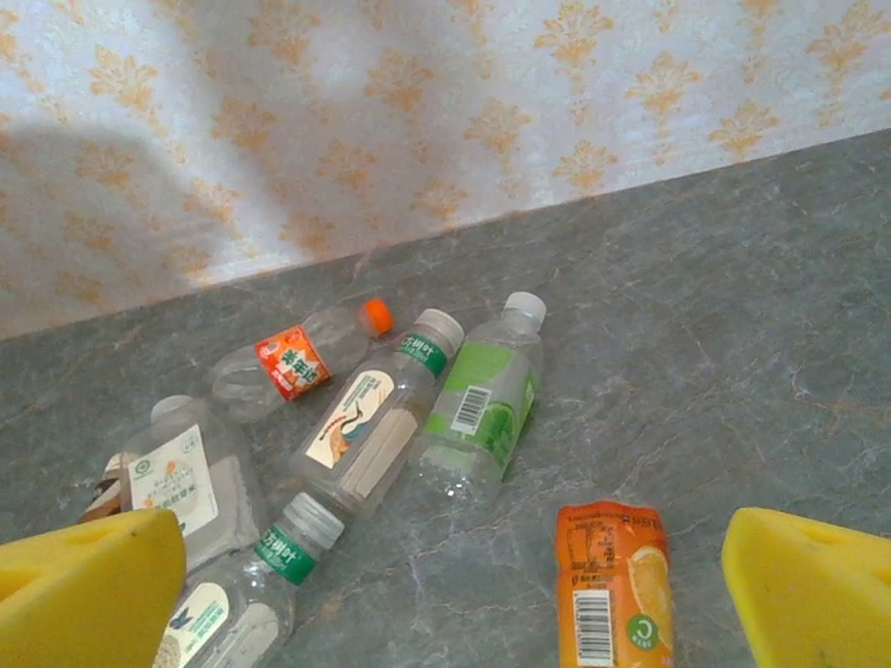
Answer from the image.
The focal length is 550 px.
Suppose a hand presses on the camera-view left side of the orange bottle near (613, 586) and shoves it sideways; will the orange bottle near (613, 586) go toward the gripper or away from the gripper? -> Away from the gripper.
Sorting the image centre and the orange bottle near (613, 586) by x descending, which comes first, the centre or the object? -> The object.
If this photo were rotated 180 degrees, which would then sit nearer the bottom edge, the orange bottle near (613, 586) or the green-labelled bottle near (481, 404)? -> The green-labelled bottle.
